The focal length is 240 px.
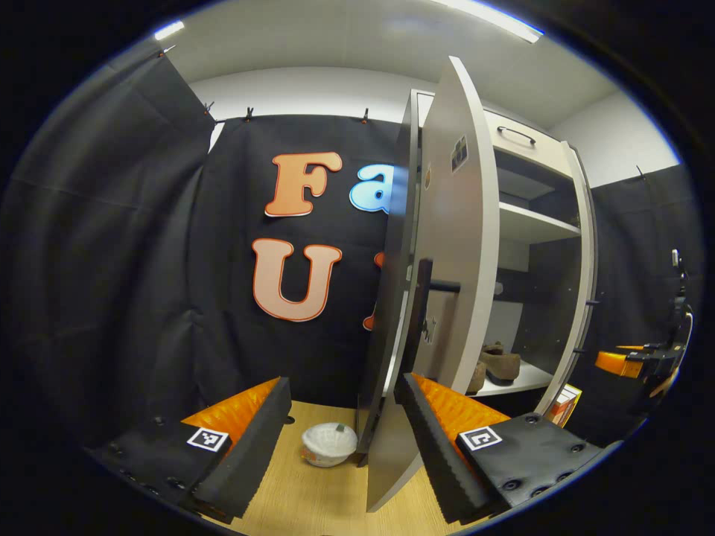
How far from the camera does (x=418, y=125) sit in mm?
432

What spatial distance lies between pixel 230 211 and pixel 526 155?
99.6cm

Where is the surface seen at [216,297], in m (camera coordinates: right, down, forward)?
(-0.512, 0.121, 0.753)

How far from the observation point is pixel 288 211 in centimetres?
80.4

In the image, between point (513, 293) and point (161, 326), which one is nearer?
point (161, 326)

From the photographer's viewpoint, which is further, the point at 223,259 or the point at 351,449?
the point at 223,259

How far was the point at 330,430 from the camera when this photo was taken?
1.450 feet

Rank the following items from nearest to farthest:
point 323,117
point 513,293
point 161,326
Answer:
point 161,326 < point 513,293 < point 323,117

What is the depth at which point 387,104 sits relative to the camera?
968mm

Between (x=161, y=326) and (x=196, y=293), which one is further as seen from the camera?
(x=196, y=293)

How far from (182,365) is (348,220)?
83.0 cm

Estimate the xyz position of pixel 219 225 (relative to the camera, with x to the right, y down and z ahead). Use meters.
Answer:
(-0.512, -0.181, 0.769)

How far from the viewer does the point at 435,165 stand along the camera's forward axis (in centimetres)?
32.2

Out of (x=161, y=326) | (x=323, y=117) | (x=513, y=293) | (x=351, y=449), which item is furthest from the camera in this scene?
(x=323, y=117)

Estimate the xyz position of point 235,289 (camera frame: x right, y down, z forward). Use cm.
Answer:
(-44.3, 8.7, 78.5)

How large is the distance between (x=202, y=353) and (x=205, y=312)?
0.182 meters

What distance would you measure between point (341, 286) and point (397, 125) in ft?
2.857

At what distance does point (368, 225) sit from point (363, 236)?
0.048 metres

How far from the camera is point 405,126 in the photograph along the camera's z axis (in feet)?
1.677

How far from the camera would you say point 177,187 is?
1.994 feet

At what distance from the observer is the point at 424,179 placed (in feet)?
1.276

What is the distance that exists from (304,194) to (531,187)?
80.0 centimetres

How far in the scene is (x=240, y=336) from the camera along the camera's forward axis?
784mm
